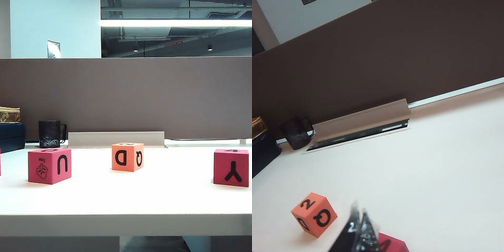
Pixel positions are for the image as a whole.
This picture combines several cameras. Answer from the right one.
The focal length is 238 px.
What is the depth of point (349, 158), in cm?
66.0
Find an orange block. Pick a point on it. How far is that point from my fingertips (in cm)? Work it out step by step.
Where the fingertips would meet: pixel (360, 218), depth ~ 9.6 cm
Orange block: pixel (314, 214), depth ~ 42.7 cm
Ahead = object depth - fingertip depth = 42.7 - 9.6 = 33.1 cm
Right of the fingertips ~ -11.2 cm
Down from the fingertips ~ 12.2 cm
Straight-line distance = sqrt(ahead**2 + right**2 + down**2) = sqrt(33.1**2 + (-11.2)**2 + 12.2**2) = 37.0 cm
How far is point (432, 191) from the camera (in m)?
0.425
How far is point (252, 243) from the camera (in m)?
0.490
